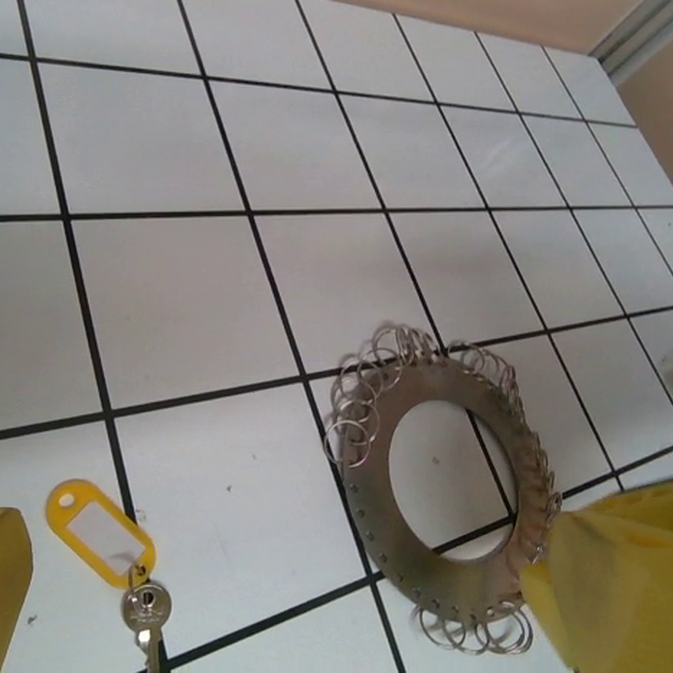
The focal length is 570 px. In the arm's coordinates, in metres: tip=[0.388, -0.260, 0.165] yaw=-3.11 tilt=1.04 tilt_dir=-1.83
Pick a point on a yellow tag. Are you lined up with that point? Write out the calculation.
Yellow tag: pixel (98, 516)
Where the gripper would land if lowered vertically: (109, 597)
Error right in the image ≈ -0.008 m
Error up in the image ≈ 0.028 m
Image right, in the arm's axes = (cos(yaw), sin(yaw)) = (cos(-3.11), sin(-3.11)) = (-1.000, -0.032)
Image up, in the arm's axes = (-sin(yaw), cos(yaw)) = (0.032, -1.000)
Move = error right × image right + error up × image up = -0.008 × (-1.000, -0.032) + 0.028 × (0.032, -1.000) = (0.009, -0.028) m
Goal = tip + move = (0.388, -0.260) + (0.009, -0.028) = (0.397, -0.288) m
Length of the move = √(0.009² + (-0.028)²) = 0.029 m
Lined up (within 0.02 m)? 0.029 ≥ 0.02, so no
